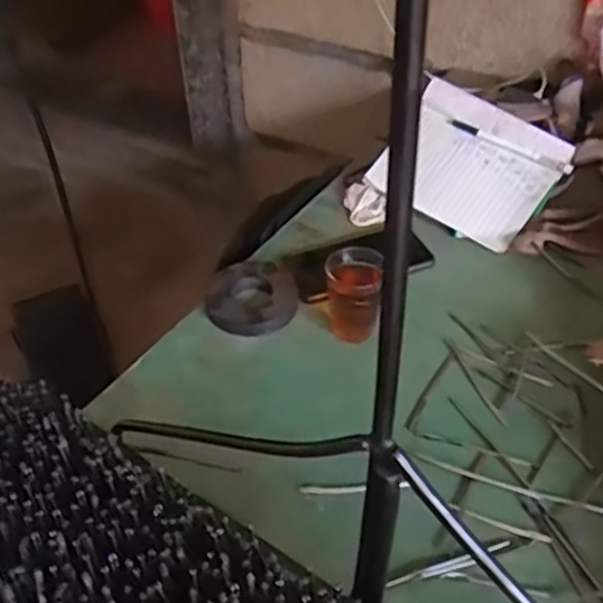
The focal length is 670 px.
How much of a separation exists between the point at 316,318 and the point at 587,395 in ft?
0.89

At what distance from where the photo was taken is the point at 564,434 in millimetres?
589

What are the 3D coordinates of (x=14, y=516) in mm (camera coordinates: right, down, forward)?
(-172, 128, 404)

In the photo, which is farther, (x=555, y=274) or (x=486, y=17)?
(x=486, y=17)

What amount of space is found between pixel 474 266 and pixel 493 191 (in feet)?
0.40

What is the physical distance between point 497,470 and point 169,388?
297mm

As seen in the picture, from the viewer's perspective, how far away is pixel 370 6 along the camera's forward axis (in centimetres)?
108.4

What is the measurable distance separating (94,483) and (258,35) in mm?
1161

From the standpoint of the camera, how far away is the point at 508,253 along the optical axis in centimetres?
77.0

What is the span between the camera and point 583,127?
0.95m

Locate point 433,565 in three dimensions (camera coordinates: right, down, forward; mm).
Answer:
(98, 196, 500)

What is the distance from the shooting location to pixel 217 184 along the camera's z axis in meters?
1.68

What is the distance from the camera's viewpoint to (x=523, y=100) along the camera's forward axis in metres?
0.91

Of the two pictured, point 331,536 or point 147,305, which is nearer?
point 331,536

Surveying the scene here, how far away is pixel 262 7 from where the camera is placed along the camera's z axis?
1.33 m

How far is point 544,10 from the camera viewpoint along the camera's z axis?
3.346ft

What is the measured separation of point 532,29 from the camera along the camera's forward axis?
41.36 inches

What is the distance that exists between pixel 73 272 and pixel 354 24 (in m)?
0.83

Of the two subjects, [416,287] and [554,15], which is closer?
[416,287]

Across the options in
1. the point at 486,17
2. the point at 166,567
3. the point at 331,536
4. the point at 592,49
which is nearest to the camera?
the point at 166,567

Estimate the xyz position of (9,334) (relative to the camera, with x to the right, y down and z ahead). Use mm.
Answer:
(-670, 76, 1551)

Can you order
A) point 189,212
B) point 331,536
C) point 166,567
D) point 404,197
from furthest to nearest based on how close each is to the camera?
point 189,212, point 331,536, point 166,567, point 404,197

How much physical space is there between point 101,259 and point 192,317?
1.06m
